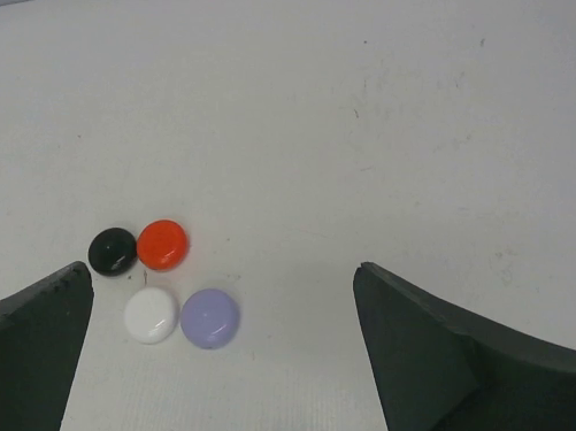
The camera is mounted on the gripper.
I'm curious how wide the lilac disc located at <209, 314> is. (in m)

0.048 m.

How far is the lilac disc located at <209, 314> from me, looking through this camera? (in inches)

14.5 in.

